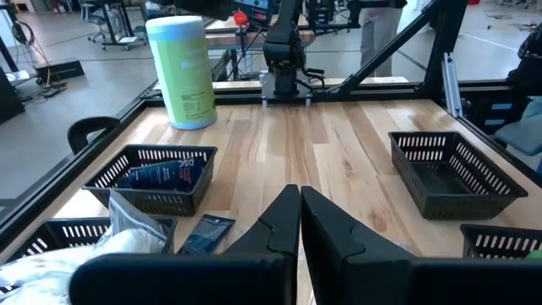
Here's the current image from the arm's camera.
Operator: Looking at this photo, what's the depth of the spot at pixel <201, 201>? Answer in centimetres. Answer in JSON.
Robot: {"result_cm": 40.2}
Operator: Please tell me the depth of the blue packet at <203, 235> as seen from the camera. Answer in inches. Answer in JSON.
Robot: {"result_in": 12.8}
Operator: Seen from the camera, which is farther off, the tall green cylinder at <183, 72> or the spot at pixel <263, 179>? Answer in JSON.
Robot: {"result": "tall green cylinder at <183, 72>"}
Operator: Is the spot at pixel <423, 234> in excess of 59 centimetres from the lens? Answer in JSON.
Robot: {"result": false}
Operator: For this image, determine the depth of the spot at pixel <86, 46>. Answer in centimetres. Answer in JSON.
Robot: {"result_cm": 514.5}
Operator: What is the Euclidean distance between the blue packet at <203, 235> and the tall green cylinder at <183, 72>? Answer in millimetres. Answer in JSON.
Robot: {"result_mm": 337}
